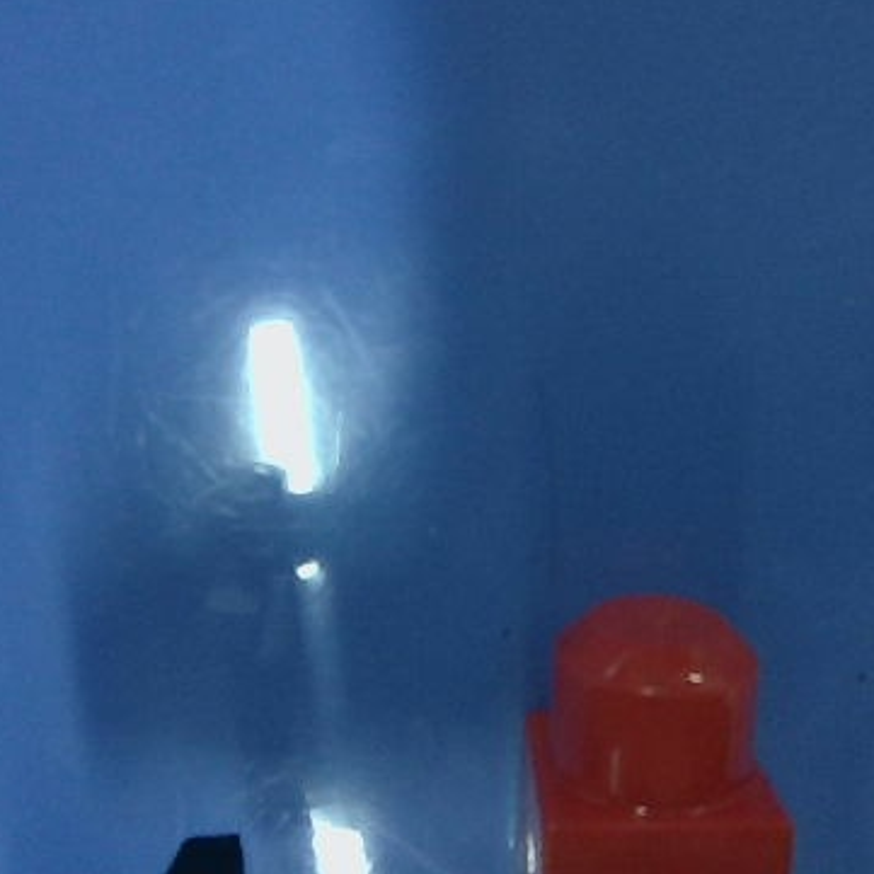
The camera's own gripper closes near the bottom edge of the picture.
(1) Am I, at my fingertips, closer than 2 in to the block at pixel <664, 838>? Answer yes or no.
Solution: Yes
